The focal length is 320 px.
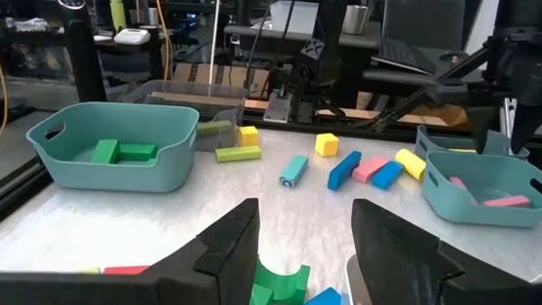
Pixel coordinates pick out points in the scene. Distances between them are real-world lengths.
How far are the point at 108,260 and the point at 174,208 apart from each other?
10.1cm

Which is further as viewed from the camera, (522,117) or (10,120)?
(10,120)

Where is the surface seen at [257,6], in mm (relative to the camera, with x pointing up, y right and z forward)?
(438, -40, 953)

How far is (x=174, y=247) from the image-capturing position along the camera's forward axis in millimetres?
346

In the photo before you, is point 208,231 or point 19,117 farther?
point 19,117

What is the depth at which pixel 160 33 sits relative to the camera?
2.071 metres

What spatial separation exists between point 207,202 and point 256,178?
0.089 meters

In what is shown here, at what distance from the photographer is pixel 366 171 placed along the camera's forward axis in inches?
19.18

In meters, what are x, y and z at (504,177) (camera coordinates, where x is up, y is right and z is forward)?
(-0.038, 0.350, 0.470)

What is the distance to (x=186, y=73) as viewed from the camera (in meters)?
3.360

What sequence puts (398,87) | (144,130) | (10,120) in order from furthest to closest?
1. (10,120)
2. (398,87)
3. (144,130)

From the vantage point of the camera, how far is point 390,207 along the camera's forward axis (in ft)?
1.427

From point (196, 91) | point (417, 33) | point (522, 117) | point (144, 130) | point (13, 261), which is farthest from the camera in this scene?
point (417, 33)

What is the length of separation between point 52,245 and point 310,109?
0.470m

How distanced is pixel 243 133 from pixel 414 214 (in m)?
0.297

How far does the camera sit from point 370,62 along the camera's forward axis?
0.933m

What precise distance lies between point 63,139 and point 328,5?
0.471 metres

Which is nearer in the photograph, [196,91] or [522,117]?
[522,117]

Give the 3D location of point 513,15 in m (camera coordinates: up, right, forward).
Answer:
(0.149, 0.262, 0.344)

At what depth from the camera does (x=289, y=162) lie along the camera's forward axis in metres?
0.527

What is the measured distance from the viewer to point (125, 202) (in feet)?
1.343

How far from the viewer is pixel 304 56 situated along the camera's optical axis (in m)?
0.586

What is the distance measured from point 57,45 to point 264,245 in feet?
6.662
